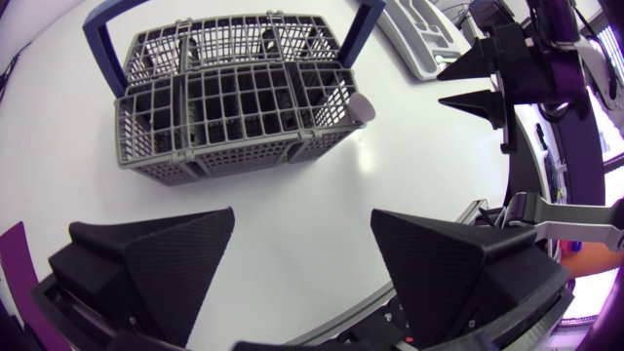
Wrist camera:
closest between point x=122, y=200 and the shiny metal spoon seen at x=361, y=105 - The shiny metal spoon seen at x=361, y=105.
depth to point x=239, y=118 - 16.6 cm.
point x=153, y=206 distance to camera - 22.9 cm.
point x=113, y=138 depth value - 23.1 cm.
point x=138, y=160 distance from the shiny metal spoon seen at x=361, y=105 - 18.0 cm.
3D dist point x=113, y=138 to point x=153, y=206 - 12.2 cm.
